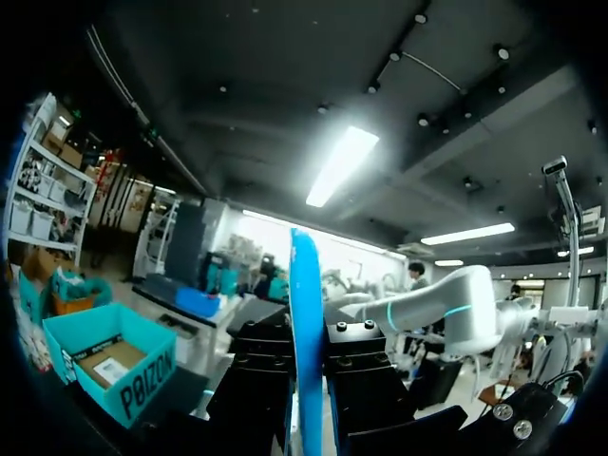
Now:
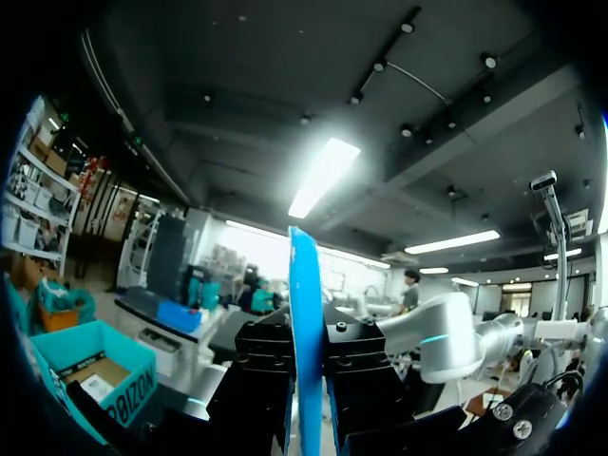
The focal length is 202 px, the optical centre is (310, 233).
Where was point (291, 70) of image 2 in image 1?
[307, 61]
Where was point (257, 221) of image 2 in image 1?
[275, 211]
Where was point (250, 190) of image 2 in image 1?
[267, 180]
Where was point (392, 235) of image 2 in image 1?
[409, 225]
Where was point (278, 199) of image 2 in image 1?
[296, 189]
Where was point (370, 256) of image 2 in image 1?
[386, 247]
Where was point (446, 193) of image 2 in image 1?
[463, 184]
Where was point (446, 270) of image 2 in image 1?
[461, 262]
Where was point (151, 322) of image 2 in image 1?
[169, 308]
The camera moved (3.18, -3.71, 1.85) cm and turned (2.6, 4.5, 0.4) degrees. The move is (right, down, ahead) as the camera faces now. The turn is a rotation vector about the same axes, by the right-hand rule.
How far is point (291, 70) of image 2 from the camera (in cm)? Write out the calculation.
Match in image 1: (307, 61)
Lens distortion: too large to triangulate
Depth by eye ≈ 153.5 cm
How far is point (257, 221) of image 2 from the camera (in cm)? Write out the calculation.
Match in image 1: (275, 211)
Lens distortion: small
Without the rotation = (275, 211) rotated by (-2.6, -4.5, -0.4) degrees = (258, 220)
Parallax in x = 258 - 257 = 1 px, too small to triangulate
Depth by eye ≈ 503.4 cm
